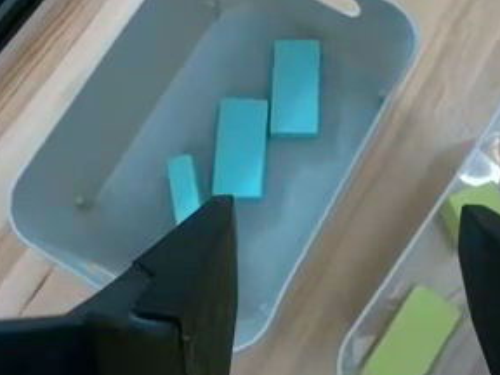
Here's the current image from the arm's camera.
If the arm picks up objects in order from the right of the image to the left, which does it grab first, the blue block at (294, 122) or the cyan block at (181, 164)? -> the blue block
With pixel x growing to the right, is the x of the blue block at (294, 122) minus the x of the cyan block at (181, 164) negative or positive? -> positive
